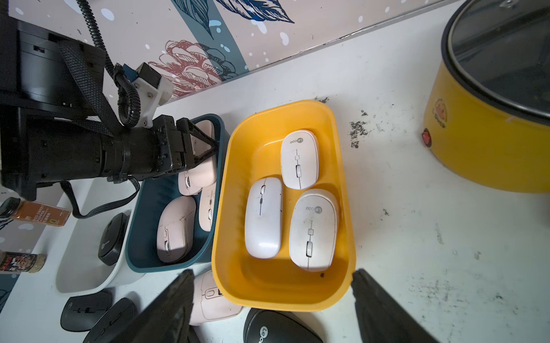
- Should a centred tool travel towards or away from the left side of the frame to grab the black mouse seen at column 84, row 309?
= towards
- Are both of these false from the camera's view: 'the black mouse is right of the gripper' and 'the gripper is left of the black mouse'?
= yes
